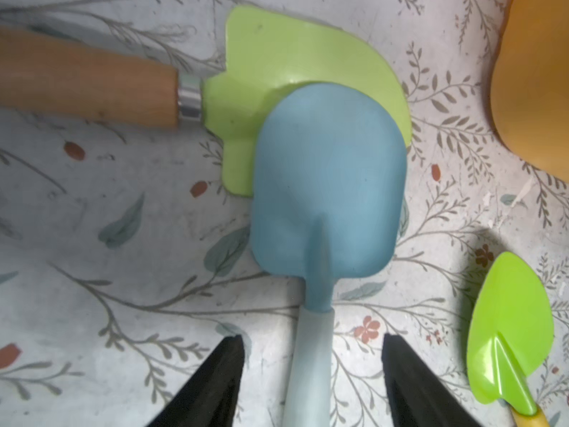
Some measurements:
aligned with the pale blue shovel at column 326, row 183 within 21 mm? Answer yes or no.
no

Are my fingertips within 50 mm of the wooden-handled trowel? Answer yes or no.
no

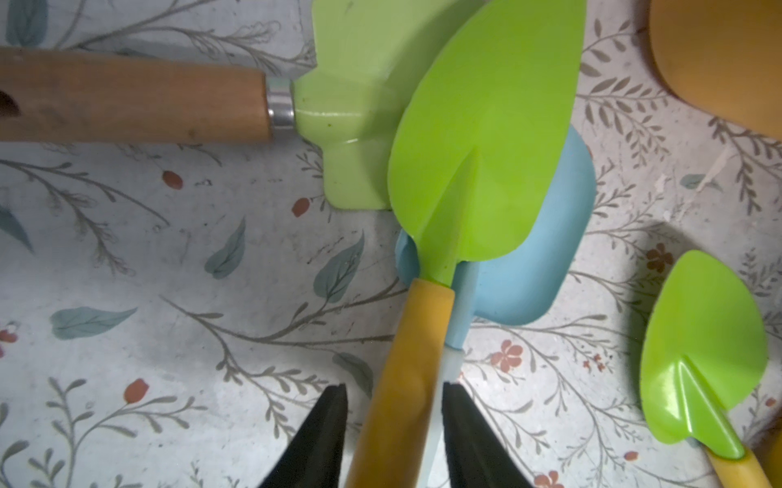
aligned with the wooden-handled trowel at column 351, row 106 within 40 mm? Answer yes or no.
no

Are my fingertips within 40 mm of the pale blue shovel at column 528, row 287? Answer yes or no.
no

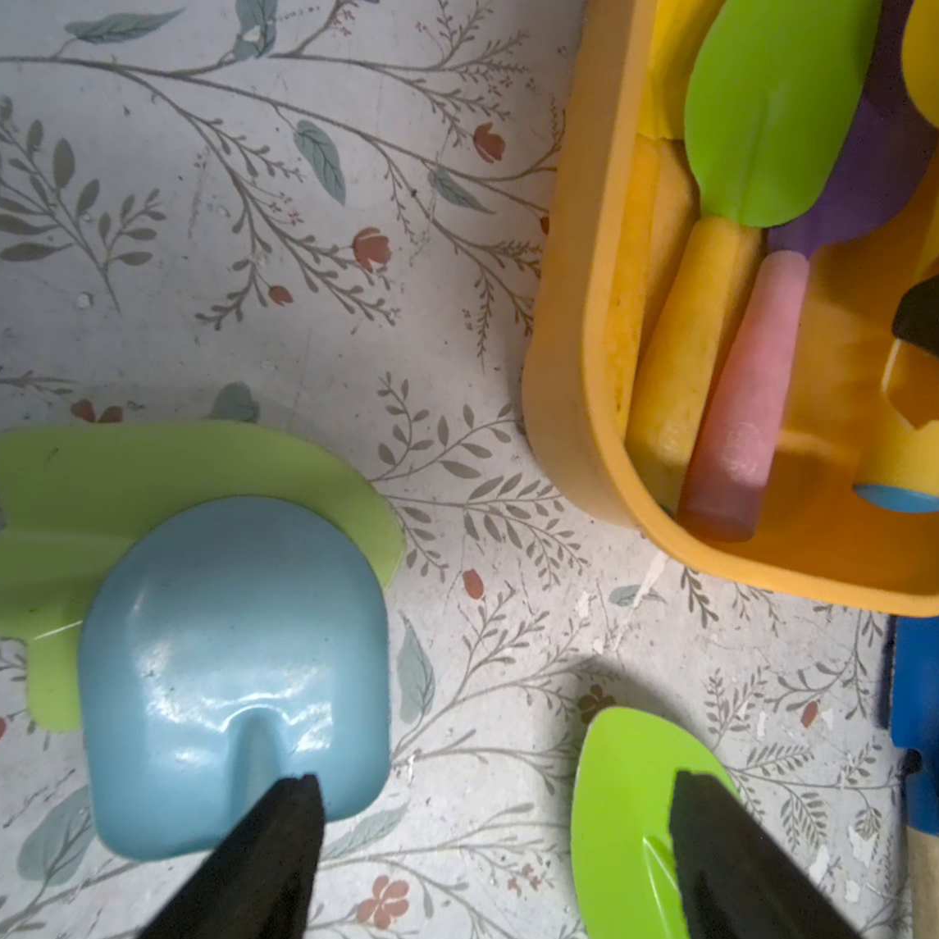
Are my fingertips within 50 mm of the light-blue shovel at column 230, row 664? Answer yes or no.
no

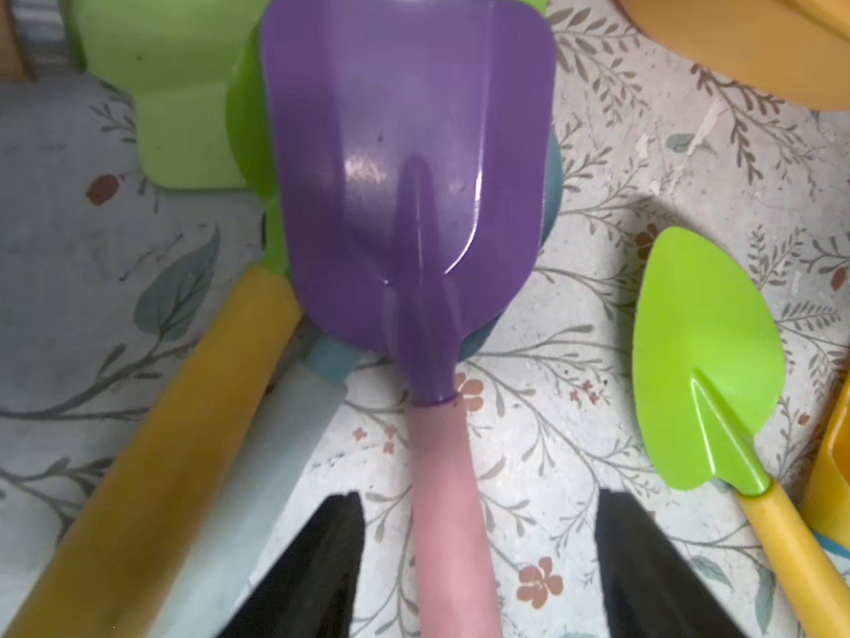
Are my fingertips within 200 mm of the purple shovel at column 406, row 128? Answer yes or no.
yes

